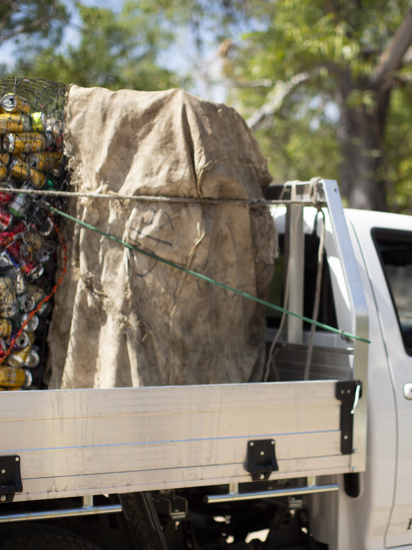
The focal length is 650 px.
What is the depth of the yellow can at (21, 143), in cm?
247.1
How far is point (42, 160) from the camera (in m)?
2.568
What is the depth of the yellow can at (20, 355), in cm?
244.3
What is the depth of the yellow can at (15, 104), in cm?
244.5
